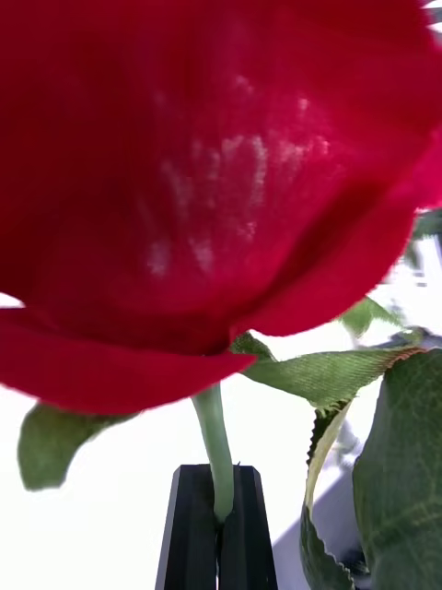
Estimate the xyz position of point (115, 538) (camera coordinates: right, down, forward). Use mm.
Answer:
(-105, 247, 362)

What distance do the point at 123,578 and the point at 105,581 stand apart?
2.0 centimetres

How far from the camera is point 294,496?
55.7 centimetres

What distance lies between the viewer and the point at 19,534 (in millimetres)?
307

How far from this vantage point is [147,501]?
0.390 metres

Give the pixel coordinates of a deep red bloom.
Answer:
[212,167]

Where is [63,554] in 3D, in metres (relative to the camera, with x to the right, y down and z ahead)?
(-0.143, 0.238, 0.328)

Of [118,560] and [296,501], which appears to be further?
[296,501]

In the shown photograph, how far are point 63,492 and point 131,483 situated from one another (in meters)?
0.072

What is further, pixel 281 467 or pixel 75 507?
pixel 281 467

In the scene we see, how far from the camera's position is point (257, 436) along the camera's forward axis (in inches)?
20.29

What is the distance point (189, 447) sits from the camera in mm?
434

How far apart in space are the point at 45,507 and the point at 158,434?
128 millimetres

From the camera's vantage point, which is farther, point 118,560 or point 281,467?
point 281,467

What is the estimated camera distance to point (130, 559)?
36.9cm

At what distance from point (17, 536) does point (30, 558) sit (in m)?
0.024

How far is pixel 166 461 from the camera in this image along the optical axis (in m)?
0.411

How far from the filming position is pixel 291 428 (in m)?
0.569
